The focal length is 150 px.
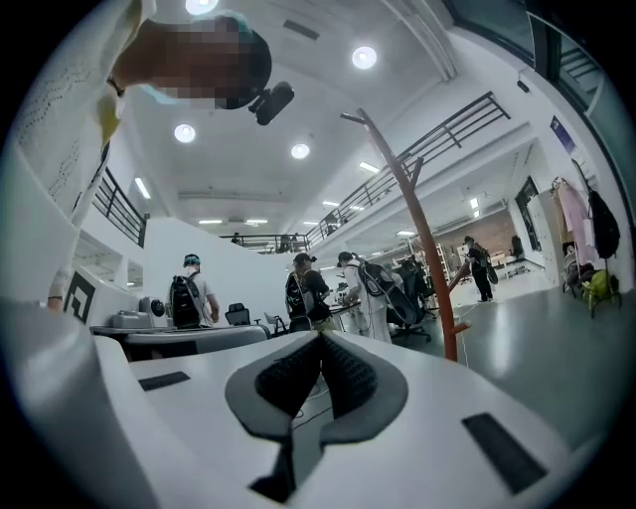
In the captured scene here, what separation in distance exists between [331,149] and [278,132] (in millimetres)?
1966

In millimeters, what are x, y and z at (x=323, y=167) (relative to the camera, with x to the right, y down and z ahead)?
(57, -3651, 5690)

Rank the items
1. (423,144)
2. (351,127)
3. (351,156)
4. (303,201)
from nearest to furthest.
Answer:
(423,144), (351,127), (351,156), (303,201)

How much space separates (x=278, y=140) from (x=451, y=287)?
231.32 inches

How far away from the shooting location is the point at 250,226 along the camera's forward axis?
8.651 metres

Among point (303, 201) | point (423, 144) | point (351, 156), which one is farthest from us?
point (303, 201)

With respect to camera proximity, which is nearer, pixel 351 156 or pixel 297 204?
pixel 351 156

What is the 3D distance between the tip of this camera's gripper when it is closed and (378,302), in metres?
1.760

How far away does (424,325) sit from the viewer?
225.5 centimetres

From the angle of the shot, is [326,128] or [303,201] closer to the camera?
[326,128]

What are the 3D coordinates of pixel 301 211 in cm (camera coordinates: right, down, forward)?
(-110.1, -240.3, 786.6)

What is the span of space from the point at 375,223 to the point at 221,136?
217.88 inches

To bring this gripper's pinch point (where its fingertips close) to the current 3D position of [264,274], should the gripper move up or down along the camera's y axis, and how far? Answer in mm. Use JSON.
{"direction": "down", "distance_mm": 519}

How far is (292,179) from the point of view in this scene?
6095mm

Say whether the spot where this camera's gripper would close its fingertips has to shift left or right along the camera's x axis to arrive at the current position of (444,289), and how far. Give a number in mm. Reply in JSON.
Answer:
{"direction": "right", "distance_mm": 318}

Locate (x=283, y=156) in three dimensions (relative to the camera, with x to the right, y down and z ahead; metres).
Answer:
(-1.425, -3.693, 4.912)

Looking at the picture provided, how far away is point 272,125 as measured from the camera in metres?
3.701

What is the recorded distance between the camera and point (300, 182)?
20.772 feet

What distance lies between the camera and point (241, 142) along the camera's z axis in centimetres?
398.8

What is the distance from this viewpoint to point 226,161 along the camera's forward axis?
14.691 feet

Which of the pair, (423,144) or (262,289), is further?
(262,289)

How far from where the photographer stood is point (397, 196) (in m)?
3.182

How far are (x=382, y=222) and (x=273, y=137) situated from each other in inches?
173.60

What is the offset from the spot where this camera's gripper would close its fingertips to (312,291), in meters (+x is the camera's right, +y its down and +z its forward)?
(-0.097, 0.340, 1.509)

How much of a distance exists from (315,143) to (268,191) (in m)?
3.106

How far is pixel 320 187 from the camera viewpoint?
6.486 meters

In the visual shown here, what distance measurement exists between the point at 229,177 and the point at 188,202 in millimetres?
2645
